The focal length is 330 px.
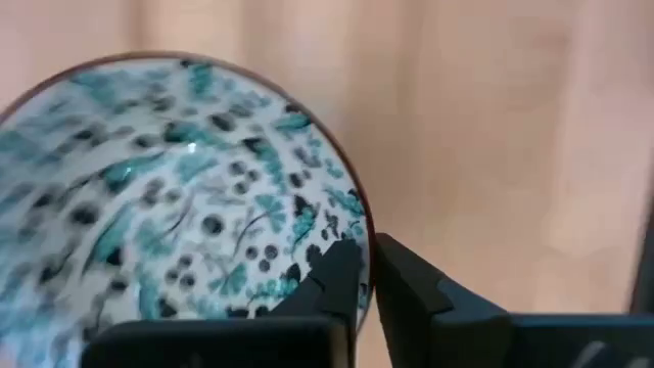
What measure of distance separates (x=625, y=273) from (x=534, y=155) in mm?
72

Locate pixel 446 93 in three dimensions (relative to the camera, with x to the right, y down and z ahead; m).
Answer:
(0.049, -0.040, 0.139)

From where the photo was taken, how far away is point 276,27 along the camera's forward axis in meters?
0.136

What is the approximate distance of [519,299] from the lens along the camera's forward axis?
0.155m

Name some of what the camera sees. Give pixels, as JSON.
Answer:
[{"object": "speckled bowl", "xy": [168, 204]}]

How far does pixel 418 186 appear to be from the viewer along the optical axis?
14.6 centimetres

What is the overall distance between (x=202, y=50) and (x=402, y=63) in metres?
0.084

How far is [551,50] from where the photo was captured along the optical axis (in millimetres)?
135

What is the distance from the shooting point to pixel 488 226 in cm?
14.9

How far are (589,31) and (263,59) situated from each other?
0.134 metres

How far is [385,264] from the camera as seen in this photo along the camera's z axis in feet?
0.276

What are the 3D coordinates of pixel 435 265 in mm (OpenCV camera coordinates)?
(49, 36, 153)

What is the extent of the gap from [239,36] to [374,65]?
0.057m

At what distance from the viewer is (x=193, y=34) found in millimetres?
137

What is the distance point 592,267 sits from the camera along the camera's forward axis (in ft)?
0.497
